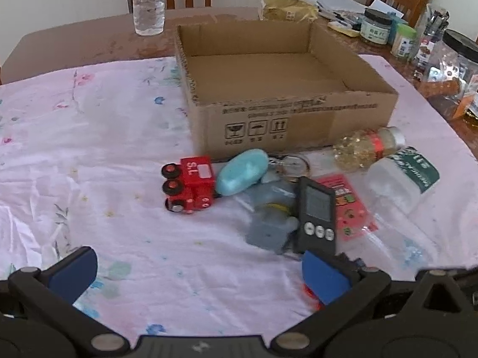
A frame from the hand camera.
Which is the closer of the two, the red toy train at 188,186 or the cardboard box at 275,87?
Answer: red toy train
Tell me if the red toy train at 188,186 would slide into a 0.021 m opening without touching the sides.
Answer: Nope
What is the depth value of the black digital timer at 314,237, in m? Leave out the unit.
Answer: 0.248
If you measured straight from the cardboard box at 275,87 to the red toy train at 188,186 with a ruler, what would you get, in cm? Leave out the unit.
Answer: 22.6
